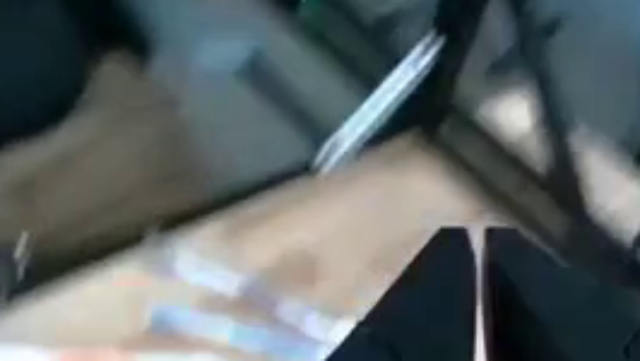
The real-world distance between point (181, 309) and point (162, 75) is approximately 34.0 centimetres.
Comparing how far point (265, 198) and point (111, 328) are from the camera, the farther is point (265, 198).
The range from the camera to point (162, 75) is 85.2 centimetres.
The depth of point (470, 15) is 67.1 centimetres.
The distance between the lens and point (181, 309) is 58.9 centimetres.
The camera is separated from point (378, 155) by 74.6 centimetres.
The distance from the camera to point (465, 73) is 71.9 centimetres.
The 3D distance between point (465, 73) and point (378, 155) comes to 11.3 centimetres.
